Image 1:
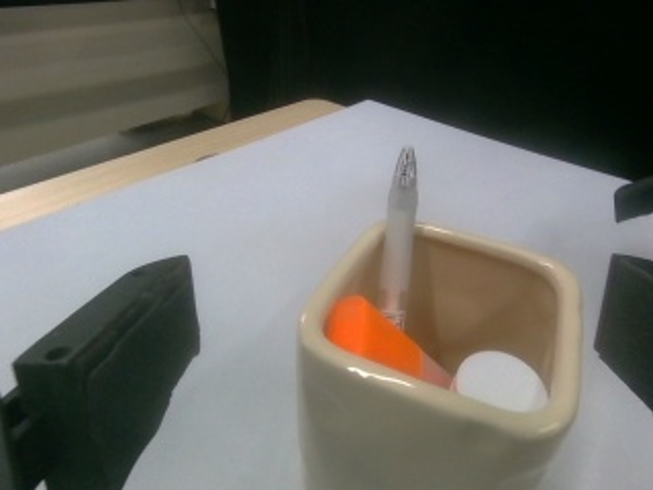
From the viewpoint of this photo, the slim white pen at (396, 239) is 167 mm away.
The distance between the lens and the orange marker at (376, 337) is 134 mm.
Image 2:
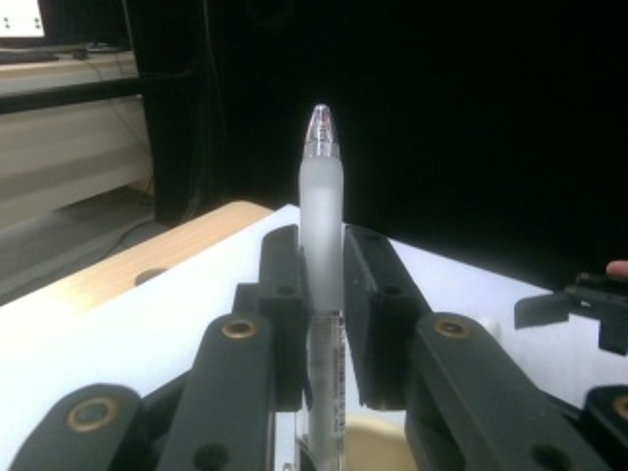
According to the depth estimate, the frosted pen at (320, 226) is 94 mm from the camera.
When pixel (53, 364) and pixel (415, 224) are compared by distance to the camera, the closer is pixel (53, 364).
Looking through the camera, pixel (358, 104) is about 1063 mm away.
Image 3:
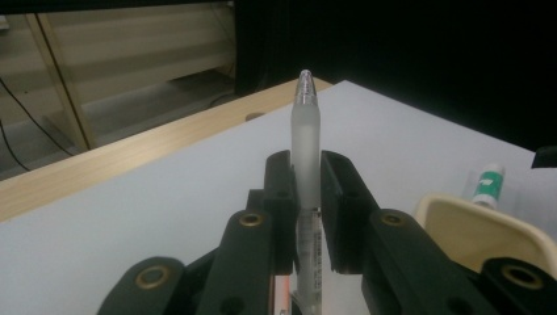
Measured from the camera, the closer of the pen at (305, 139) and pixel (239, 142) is the pen at (305, 139).
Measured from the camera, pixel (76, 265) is 247 mm away.
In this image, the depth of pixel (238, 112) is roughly 528 mm.
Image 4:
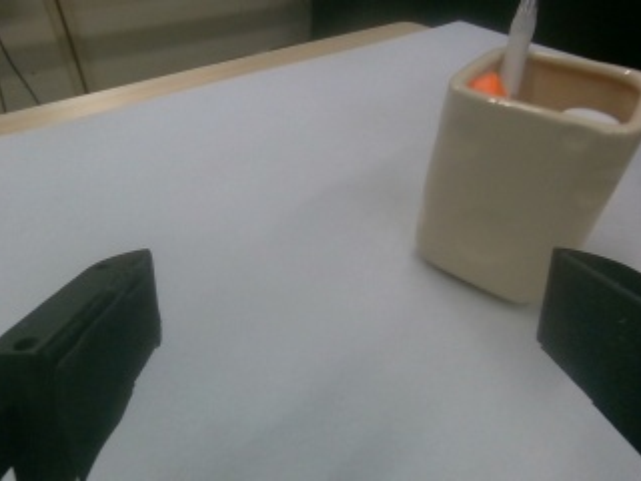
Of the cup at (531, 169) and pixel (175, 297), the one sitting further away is pixel (175, 297).
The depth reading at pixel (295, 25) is 1827 mm.
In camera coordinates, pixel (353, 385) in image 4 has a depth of 204 mm.
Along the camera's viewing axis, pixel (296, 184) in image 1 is 419 mm out.
